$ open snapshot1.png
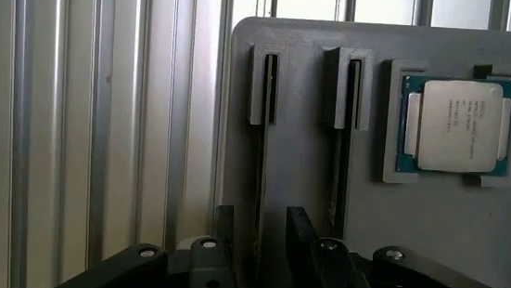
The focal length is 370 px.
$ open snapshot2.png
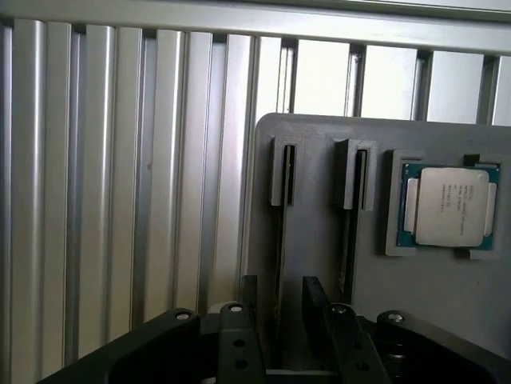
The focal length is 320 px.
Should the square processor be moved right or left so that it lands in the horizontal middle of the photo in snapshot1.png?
left

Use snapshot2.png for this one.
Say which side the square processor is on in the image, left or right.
right

